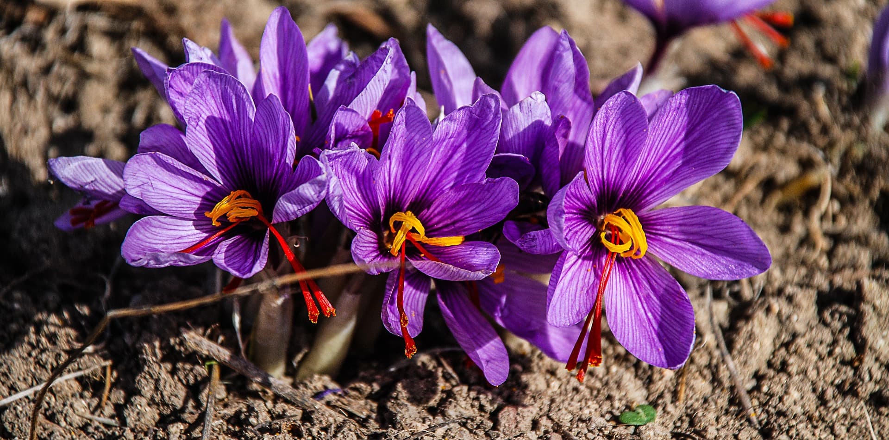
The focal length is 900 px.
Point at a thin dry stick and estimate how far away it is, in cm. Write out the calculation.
Pixel: (255, 373)
Edges: (182, 334), (342, 418)
Size in pixels = sqrt((342 - 182)^2 + (418 - 334)^2) = 181 px
True size: about 5.2 cm
Depth = focal length * true size / size in pixels = 900 * 5.2 / 181 = 25.9 cm
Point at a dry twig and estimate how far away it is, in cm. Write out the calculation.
Pixel: (730, 362)
Edges: (707, 284), (756, 428)
Size in pixels = sqrt((756 - 707)^2 + (428 - 284)^2) = 152 px
True size: about 4.6 cm
Depth = focal length * true size / size in pixels = 900 * 4.6 / 152 = 27.2 cm
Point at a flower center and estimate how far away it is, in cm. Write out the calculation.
Pixel: (245, 213)
Edges: (219, 202), (334, 312)
Size in pixels = sqrt((334 - 219)^2 + (312 - 202)^2) = 159 px
True size: about 3.9 cm
Depth = focal length * true size / size in pixels = 900 * 3.9 / 159 = 22.1 cm
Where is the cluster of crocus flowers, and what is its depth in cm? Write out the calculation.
Pixel: (439, 189)
Edges: (55, 163), (765, 248)
Size in pixels = sqrt((765 - 55)^2 + (248 - 163)^2) = 715 px
True size: about 18.0 cm
Depth = focal length * true size / size in pixels = 900 * 18.0 / 715 = 22.7 cm
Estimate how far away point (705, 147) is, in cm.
22.7
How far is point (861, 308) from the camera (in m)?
0.282
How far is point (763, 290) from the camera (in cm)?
29.8
